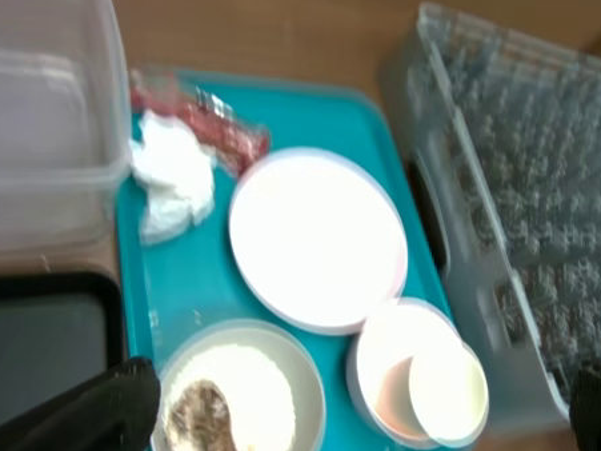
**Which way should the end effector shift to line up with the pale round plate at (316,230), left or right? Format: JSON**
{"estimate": "left"}

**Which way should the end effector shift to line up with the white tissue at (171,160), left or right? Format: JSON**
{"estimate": "left"}

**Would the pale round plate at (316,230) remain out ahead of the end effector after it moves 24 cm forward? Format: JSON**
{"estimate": true}

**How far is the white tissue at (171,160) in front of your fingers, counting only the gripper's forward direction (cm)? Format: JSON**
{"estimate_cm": 28}

